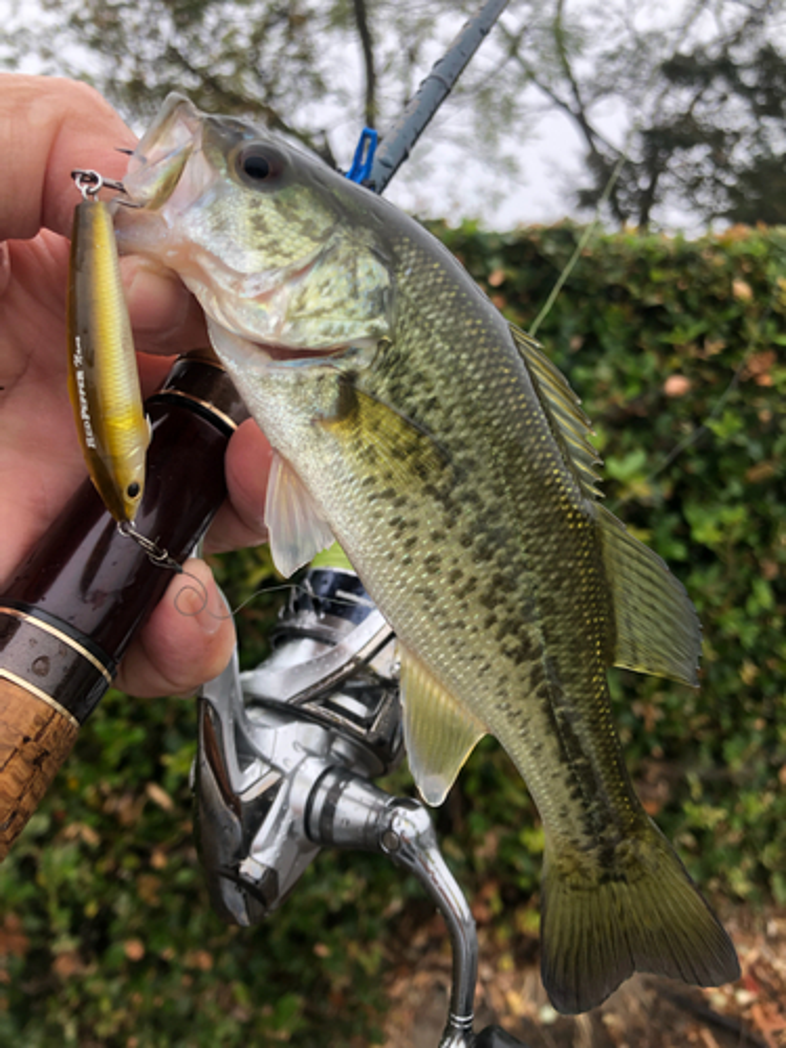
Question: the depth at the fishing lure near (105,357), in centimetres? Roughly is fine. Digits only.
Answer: 14

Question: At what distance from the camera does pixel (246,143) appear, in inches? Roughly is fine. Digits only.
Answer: 6

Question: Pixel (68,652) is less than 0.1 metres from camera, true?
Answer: No.

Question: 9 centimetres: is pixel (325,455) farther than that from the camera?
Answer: Yes.

